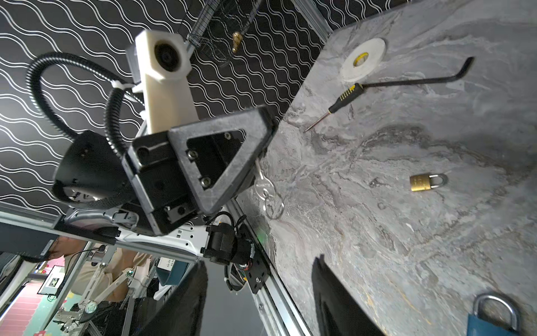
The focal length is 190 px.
**Question:** Rebuilding this photo as paper cutout layers, should the brass padlock near column 420, row 181 be placed behind the blue metal padlock near column 480, row 324?
**Answer:** yes

**Question:** If the robot must leave behind whichever item appears nearer the top of the photo, which of the brass padlock near column 420, row 181 or the blue metal padlock near column 480, row 324 does it take?
**Answer:** the blue metal padlock

**Question:** If the camera moved only as far as the brass padlock near column 420, row 181 is away, would it still fall short of the blue metal padlock near column 480, row 324?
**Answer:** no

**Question:** To drag a selection box from the center of the brass padlock near column 420, row 181 to the center of the blue metal padlock near column 480, row 324 in top-origin pixel coordinates, would the y displacement be negative or positive?
**Answer:** positive

**Question:** If the brass padlock near column 420, row 181 were slid straight up to the top edge of the photo, would it still be in the left half?
**Answer:** no

